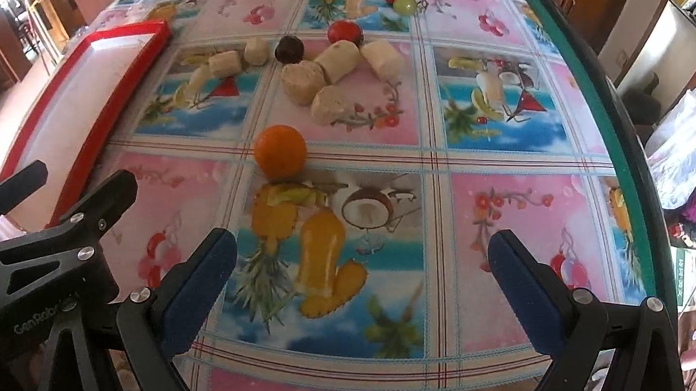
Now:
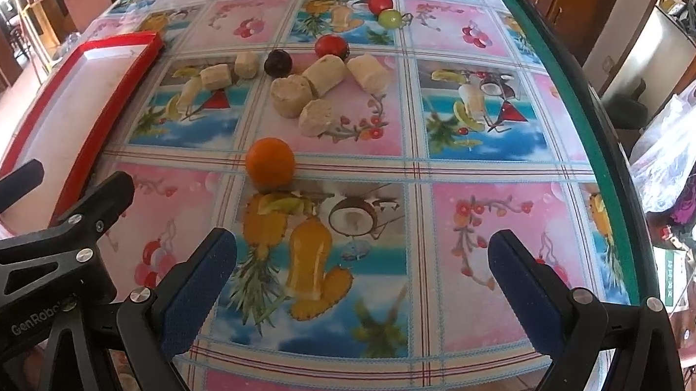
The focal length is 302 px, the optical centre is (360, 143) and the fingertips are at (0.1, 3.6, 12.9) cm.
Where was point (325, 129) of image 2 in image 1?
[338, 117]
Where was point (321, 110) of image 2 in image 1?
[333, 97]
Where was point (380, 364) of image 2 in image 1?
[393, 365]
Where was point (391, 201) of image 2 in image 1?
[407, 192]
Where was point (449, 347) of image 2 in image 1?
[466, 348]
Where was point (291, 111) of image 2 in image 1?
[302, 98]
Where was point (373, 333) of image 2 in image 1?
[387, 333]
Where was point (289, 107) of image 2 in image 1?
[300, 93]
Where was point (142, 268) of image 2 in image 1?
[146, 261]
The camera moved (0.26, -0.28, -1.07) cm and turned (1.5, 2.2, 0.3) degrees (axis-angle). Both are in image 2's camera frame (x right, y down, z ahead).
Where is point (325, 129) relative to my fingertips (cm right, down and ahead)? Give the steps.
Match in image 1: (338, 117)
Lens distortion: small
With the camera's turn undone = (338, 117) rotated by (-1.5, -2.2, -0.3) degrees = (326, 125)
Shift in y = 125 − 129 = -4 px, too small to triangulate
Depth by eye ≈ 23.8 cm
Right of the camera = (x − centre x) × depth / focal length = (325 − 360) × 23.8 / 302 = -2.8 cm
Down from the camera = (y − centre y) × depth / focal length = (129 − 143) × 23.8 / 302 = -1.1 cm
Offset = (right, down, depth) − fingertips = (-2.8, -1.1, 23.8) − (0.1, 3.6, 12.9) = (-2.9, -4.7, 10.9) cm
Between the fingers? no
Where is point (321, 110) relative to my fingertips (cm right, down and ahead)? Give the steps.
Match in image 1: (333, 97)
Lens distortion: small
With the camera's turn undone = (333, 97) rotated by (-1.5, -2.2, -0.3) degrees = (321, 105)
Shift in y = 105 − 110 = -5 px, too small to triangulate
Depth by eye ≈ 23.6 cm
Right of the camera = (x − centre x) × depth / focal length = (321 − 360) × 23.6 / 302 = -3.0 cm
Down from the camera = (y − centre y) × depth / focal length = (110 − 143) × 23.6 / 302 = -2.6 cm
Offset = (right, down, depth) − fingertips = (-3.0, -2.6, 23.6) − (0.1, 3.6, 12.9) = (-3.1, -6.2, 10.7) cm
Between the fingers? no
